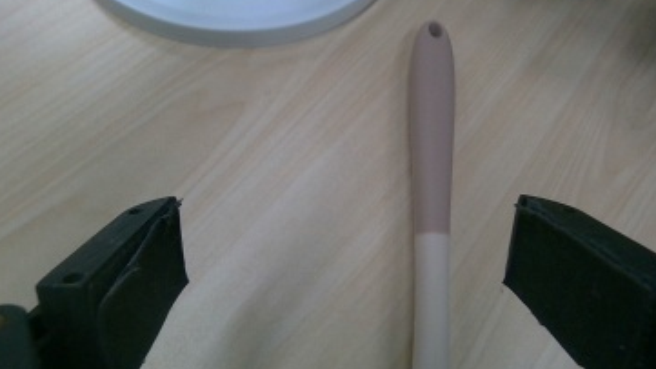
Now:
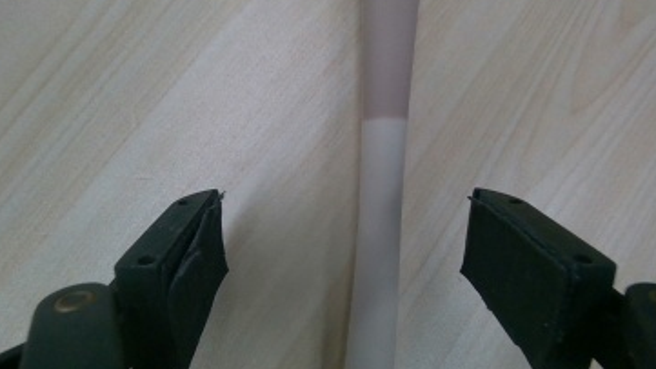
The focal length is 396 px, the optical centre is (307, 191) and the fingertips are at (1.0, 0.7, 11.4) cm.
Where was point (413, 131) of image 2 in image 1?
[455, 244]
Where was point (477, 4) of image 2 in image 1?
[494, 154]
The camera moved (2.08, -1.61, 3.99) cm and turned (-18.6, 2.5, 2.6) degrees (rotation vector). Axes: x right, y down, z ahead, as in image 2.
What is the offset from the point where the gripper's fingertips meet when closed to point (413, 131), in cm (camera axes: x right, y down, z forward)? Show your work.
Same point in image 1: (455, 244)
Lens distortion: small
With the camera's turn undone = (455, 244) rotated by (18.6, -2.5, -2.6) degrees = (436, 108)
Disparity in x = 436 - 413 = 23 px
Pixels from centre = 436 - 307 = 129 px
Depth = (focal length · move right - pixels from centre · move ahead) / disparity = (396 · 2.08 - 129 · 3.99) / 23 = (823.68 - 514.71) / 23 = 308.97 / 23 = 13.4 cm
Right of the camera = (x - centre x) · depth / focal length = (413 - 307) · 13.4 / 396 = 3.6 cm
Down from the camera = (y - centre y) · depth / focal length = (131 - 191) · 13.4 / 396 = -2.0 cm
From the fingertips = (right, down, depth) - fingertips = (3.6, -2.0, 13.4) - (1.0, 0.7, 11.4) = (2.6, -2.7, 2.0) cm
Would closing now pinch that exact spot? no
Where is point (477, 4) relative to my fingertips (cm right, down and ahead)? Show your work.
Same point in image 1: (494, 154)
Lens distortion: small
With the camera's turn undone = (494, 154) rotated by (18.6, -2.5, -2.6) degrees = (484, 8)
Disparity in x = 484 - 477 = 7 px, too small to triangulate
Estimated depth ≈ 15.1 cm
Right of the camera = (x - centre x) · depth / focal length = (477 - 307) · 15.1 / 396 = 6.5 cm
Down from the camera = (y - centre y) · depth / focal length = (4 - 191) · 15.1 / 396 = -7.1 cm
From the fingertips = (right, down, depth) - fingertips = (6.5, -7.1, 15.1) - (1.0, 0.7, 11.4) = (5.5, -7.8, 3.7) cm
Would closing now pinch that exact spot? no
